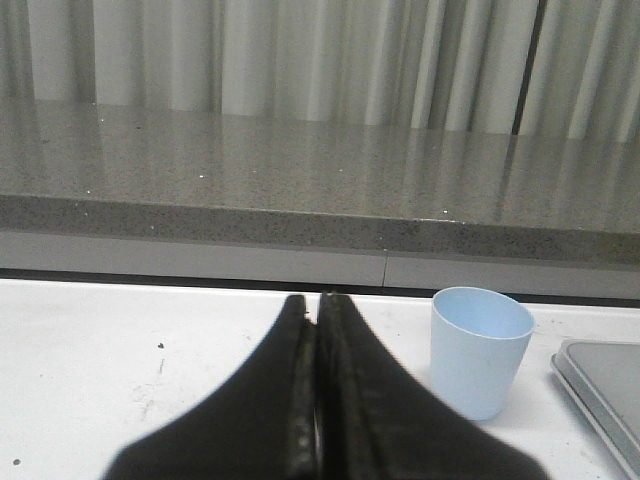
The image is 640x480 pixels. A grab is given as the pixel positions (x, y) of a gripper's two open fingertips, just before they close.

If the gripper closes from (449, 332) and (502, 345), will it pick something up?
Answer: No

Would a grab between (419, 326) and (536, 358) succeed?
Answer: Yes

